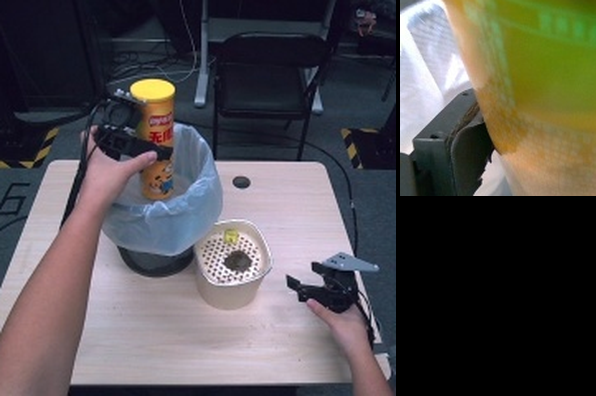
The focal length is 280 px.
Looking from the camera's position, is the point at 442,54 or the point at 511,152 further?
the point at 442,54

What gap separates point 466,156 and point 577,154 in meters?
0.032

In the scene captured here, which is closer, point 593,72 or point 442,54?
point 593,72

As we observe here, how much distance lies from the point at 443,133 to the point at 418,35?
9.1cm

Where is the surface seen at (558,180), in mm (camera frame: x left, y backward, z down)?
(-15, -69, 20)

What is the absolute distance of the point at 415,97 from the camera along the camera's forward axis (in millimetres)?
158

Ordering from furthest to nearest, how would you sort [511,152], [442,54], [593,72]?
[442,54] → [511,152] → [593,72]

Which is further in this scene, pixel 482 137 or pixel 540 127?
pixel 482 137

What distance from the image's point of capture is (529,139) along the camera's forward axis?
2.45 inches

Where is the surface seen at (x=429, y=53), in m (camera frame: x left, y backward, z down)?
(0.034, -0.158, -0.023)

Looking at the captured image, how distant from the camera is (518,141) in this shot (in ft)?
0.218

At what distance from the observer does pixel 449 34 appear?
0.160m

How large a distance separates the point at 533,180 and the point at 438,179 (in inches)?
0.93

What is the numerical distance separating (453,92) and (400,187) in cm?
11.1

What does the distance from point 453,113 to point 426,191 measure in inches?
0.88

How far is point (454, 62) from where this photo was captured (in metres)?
0.167

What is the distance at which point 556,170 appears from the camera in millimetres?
66

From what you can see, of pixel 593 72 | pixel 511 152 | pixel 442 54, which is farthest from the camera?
pixel 442 54

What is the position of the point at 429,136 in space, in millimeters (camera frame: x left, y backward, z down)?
(16, -75, 9)

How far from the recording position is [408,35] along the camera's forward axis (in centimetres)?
15.2

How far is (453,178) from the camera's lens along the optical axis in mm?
75

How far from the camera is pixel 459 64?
17.0 centimetres

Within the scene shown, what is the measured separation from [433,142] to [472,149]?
1.2 cm
